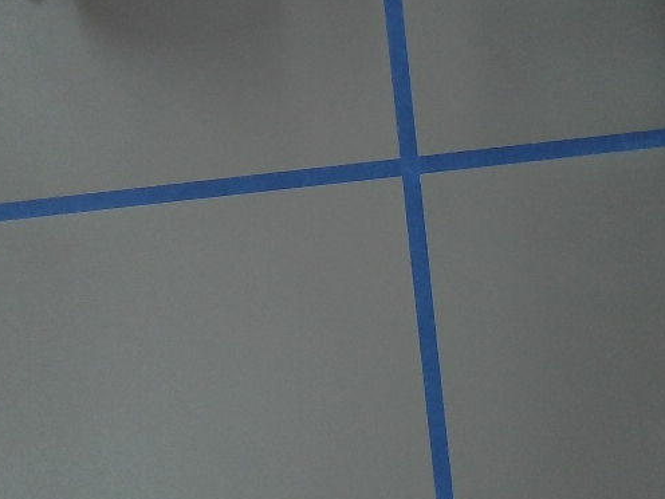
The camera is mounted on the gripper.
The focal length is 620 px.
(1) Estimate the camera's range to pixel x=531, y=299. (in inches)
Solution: 14.1
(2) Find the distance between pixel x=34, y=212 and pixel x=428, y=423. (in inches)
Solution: 10.1
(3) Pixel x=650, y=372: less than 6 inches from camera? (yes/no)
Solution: No.
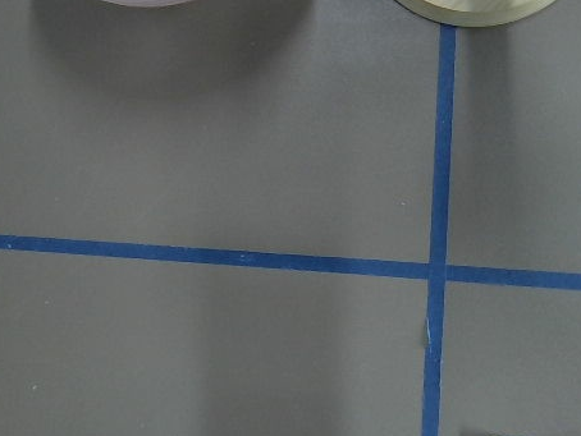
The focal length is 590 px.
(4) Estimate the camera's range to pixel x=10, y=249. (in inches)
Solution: 16.0
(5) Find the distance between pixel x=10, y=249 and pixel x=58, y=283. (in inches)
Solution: 1.7
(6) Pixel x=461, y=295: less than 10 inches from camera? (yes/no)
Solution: No.
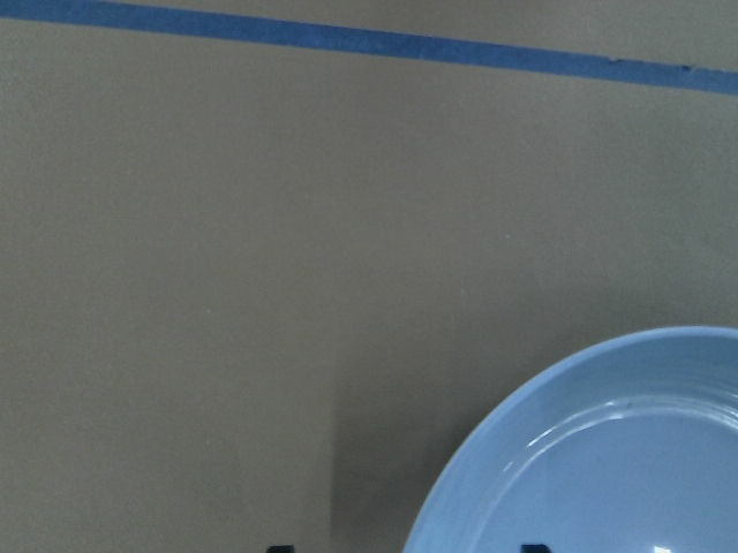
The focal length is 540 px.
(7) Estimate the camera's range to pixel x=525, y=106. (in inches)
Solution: 7.9
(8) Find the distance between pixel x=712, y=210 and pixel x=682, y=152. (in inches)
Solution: 1.0
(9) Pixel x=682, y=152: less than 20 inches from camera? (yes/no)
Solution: Yes.
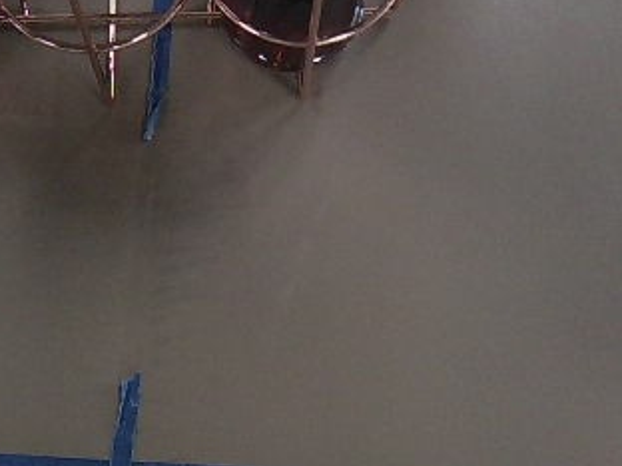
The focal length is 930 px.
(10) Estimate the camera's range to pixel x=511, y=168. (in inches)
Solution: 16.7
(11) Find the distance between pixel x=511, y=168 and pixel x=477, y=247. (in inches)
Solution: 1.6
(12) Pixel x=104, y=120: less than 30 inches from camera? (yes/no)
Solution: Yes.
